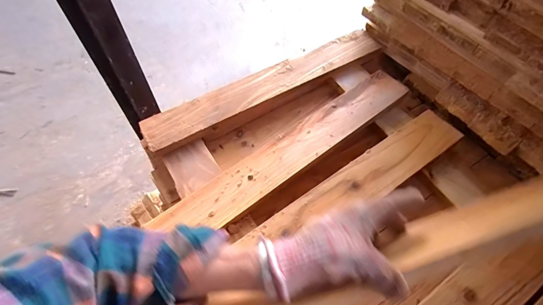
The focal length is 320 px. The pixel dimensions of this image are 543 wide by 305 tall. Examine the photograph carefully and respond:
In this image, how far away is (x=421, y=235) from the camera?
35.0 centimetres

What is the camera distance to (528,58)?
44.6cm

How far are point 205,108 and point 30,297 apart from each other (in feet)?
1.244

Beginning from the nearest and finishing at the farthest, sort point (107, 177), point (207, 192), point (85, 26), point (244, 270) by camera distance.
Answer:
point (244, 270) → point (207, 192) → point (85, 26) → point (107, 177)

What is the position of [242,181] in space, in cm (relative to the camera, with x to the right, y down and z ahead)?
(-4.3, 4.3, 48.0)

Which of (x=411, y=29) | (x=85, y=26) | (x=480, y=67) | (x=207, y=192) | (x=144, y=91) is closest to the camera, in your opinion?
(x=207, y=192)

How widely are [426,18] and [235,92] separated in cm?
36.1

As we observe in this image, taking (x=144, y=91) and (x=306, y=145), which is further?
(x=144, y=91)

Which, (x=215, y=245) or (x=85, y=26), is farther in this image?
(x=85, y=26)

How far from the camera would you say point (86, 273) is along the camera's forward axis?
0.260m

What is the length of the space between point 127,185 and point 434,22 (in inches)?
81.65

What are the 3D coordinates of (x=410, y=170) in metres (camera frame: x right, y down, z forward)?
(0.214, 0.027, 0.491)

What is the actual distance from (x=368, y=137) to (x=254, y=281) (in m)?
0.366

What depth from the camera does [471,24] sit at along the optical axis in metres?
0.505

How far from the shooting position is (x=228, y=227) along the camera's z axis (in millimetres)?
451

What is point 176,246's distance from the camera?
29.6 cm

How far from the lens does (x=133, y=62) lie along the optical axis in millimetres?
640

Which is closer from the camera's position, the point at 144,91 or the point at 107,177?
the point at 144,91

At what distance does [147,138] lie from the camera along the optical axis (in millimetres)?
524

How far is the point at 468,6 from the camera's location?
0.508 metres

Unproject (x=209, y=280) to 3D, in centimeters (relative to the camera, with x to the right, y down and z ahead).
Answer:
(-5.9, 12.2, 30.2)

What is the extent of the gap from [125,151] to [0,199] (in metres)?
0.859

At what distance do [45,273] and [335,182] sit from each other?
361 mm
